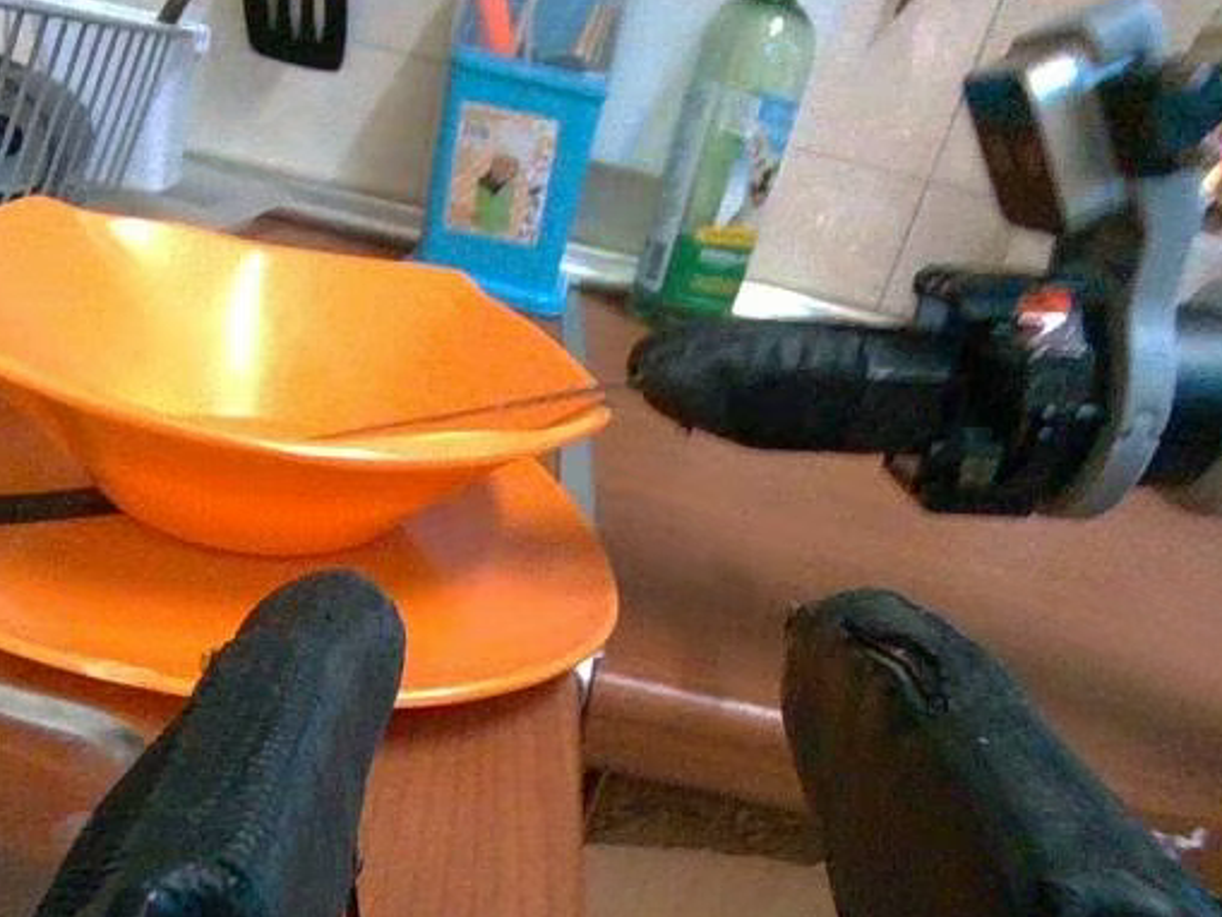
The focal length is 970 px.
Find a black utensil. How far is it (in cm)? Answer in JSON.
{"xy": [310, 39], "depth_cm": 71.2}
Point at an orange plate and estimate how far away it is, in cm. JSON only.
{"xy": [498, 577], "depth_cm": 28.6}
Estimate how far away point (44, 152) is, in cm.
50.8
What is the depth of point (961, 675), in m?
0.078
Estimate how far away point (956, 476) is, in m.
0.246
